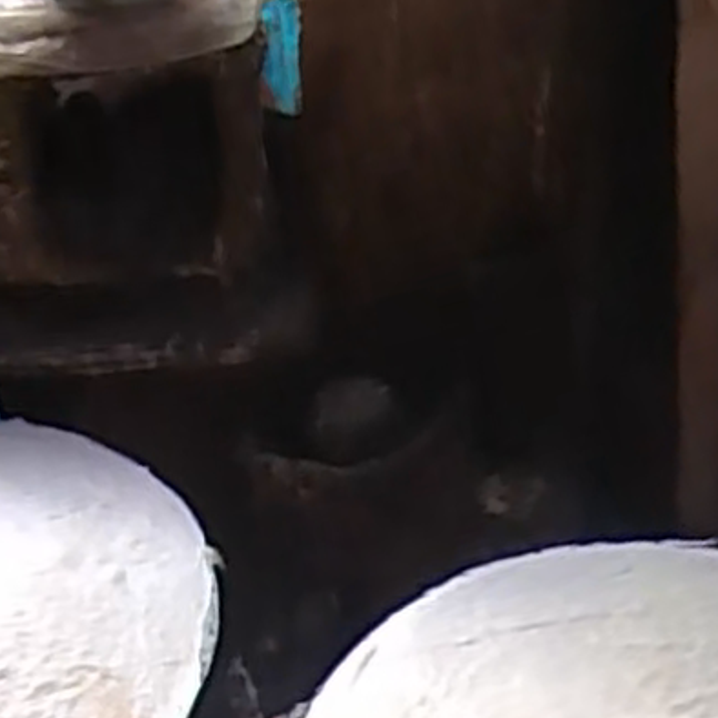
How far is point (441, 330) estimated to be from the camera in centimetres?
89.6

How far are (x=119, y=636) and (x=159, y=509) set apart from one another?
0.11 metres

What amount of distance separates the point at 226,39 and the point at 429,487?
0.33 metres

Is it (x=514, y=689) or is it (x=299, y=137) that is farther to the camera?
(x=299, y=137)

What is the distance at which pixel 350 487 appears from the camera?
0.86 meters

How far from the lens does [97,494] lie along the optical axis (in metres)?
0.76

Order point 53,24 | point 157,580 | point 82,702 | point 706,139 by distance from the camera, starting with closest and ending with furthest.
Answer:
point 82,702 → point 157,580 → point 53,24 → point 706,139

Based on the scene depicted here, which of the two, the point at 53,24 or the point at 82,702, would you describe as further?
the point at 53,24

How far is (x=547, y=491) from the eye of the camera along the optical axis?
2.971 ft

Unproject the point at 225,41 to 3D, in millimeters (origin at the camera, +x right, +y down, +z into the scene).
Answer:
(-88, -209, 822)

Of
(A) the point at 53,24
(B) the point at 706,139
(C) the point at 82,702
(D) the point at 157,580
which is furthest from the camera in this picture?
(B) the point at 706,139

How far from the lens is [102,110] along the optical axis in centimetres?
96.4

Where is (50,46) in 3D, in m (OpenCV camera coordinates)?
(-0.201, -0.204, 0.803)

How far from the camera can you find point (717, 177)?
2.970 ft

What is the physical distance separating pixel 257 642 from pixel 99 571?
0.57 metres

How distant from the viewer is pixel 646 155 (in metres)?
0.90

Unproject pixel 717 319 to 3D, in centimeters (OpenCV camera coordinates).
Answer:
(24.7, -2.8, 92.3)

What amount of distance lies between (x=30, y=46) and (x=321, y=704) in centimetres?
45.4

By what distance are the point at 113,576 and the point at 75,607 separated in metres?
0.03

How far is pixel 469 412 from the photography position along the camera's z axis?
894 mm

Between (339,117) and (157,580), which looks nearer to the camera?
(157,580)

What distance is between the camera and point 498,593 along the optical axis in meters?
0.69

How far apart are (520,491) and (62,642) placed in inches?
14.52
